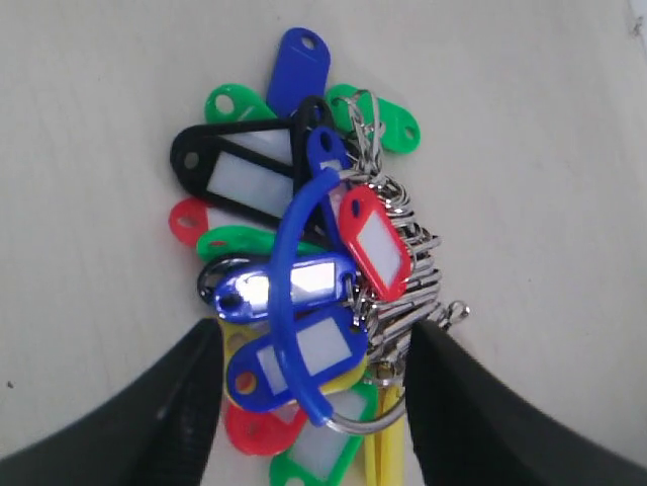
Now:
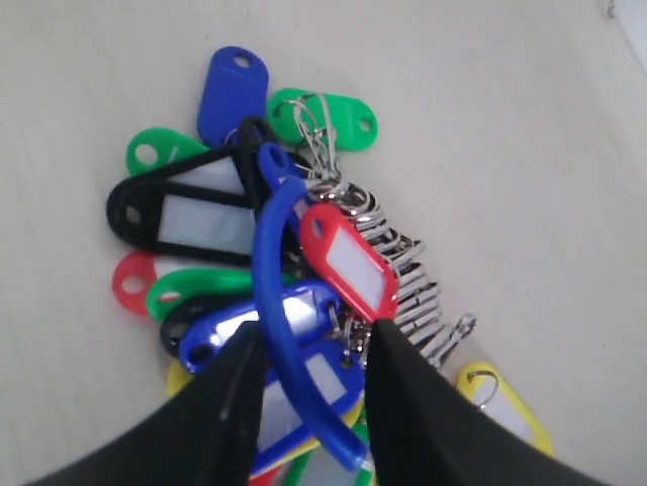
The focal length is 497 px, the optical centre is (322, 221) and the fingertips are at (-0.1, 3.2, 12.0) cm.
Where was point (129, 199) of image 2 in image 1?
[190, 147]
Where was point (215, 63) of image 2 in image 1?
[285, 42]
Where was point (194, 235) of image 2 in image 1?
[240, 192]
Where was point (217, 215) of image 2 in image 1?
[264, 179]
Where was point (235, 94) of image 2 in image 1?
[299, 73]
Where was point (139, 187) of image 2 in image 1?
[198, 139]
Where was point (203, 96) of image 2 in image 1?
[273, 71]
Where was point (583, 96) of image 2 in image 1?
[600, 109]
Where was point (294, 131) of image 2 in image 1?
[347, 121]
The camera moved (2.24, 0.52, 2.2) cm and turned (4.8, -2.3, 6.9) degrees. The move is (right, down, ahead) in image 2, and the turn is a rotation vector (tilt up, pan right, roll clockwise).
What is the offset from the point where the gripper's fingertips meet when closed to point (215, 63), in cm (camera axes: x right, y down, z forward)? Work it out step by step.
In image 1: (285, 42)
Lens distortion: small
With the camera's turn undone = (285, 42) rotated by (-4.8, 2.3, -6.9) degrees = (288, 92)
Parallax in x = 288 - 215 = 73 px
Pixels from centre = 288 - 322 = -34 px
Depth = (focal length * move right - pixels from centre * move ahead) / parallax = (497 * 2.24 - (-34) * 2.2) / 73 = (1113.28 - (-74.8)) / 73 = 1188.08 / 73 = 16.3 cm
Right of the camera = (x - centre x) * depth / focal length = (215 - 322) * 16.3 / 497 = -3.5 cm
Down from the camera = (y - centre y) * depth / focal length = (63 - 221) * 16.3 / 497 = -5.2 cm
Offset = (right, down, depth) - fingertips = (-3.5, -5.2, 16.3) - (-0.1, 3.2, 12.0) = (-3.4, -8.4, 4.3) cm
If I closed now, would that point be between the fingertips? no
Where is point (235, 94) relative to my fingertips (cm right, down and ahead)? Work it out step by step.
In image 1: (299, 73)
Lens distortion: small
With the camera's turn undone = (299, 73) rotated by (-4.8, 2.3, -6.9) degrees = (304, 120)
Parallax in x = 304 - 235 = 69 px
Pixels from centre = 304 - 322 = -18 px
Depth = (focal length * move right - pixels from centre * move ahead) / parallax = (497 * 2.24 - (-18) * 2.2) / 69 = (1113.28 - (-39.6)) / 69 = 1152.88 / 69 = 16.7 cm
Right of the camera = (x - centre x) * depth / focal length = (235 - 322) * 16.7 / 497 = -2.9 cm
Down from the camera = (y - centre y) * depth / focal length = (94 - 221) * 16.7 / 497 = -4.3 cm
Offset = (right, down, depth) - fingertips = (-2.9, -4.3, 16.7) - (-0.1, 3.2, 12.0) = (-2.8, -7.5, 4.7) cm
If I closed now, would that point be between the fingertips? no
